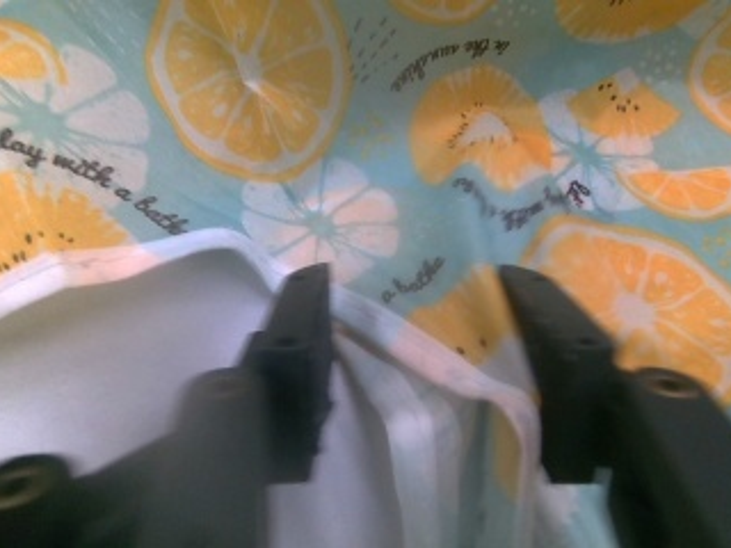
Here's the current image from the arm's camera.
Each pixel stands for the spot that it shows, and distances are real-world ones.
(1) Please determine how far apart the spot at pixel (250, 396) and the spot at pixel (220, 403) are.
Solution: around 4 millimetres
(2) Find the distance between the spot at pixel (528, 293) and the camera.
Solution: around 89 millimetres
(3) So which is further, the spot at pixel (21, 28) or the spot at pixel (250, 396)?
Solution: the spot at pixel (21, 28)
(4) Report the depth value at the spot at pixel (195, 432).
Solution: around 60 millimetres
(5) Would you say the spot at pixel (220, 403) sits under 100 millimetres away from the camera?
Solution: yes
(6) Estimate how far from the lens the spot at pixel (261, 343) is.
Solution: around 75 millimetres
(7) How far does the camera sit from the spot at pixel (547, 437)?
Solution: around 80 millimetres
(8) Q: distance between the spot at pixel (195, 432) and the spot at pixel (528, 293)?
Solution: around 60 millimetres
